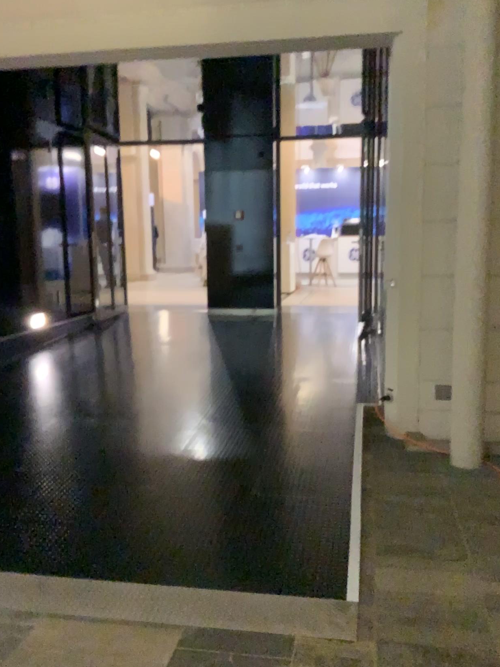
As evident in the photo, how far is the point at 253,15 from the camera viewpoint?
477 cm

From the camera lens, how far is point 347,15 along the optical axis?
464 cm

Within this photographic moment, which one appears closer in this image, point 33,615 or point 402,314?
point 33,615

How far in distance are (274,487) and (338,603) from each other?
1151 millimetres

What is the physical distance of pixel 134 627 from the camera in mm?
2651

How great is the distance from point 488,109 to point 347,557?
320cm

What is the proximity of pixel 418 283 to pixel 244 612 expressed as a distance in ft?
9.42

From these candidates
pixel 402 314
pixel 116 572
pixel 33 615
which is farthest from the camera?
pixel 402 314

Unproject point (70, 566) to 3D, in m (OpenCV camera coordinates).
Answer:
(-0.85, 1.11, 3.15)

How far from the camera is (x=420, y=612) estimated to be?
2751 mm

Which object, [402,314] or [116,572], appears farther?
[402,314]

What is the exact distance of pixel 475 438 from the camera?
4.44 metres

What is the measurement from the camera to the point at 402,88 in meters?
4.68

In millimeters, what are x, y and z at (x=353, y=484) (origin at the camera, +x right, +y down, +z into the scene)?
(631, 917, 3995)

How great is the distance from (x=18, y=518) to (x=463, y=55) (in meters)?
3.83

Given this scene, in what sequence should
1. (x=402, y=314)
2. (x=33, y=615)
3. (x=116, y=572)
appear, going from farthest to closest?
(x=402, y=314)
(x=116, y=572)
(x=33, y=615)

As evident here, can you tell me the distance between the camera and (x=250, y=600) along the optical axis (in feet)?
9.17

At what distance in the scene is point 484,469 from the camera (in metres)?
4.40

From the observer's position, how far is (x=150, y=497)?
3.82 metres

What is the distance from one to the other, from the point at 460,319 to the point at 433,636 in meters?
2.22

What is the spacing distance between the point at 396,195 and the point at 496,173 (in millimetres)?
715

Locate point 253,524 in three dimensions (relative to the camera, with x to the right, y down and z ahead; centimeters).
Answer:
(2, 100, 345)
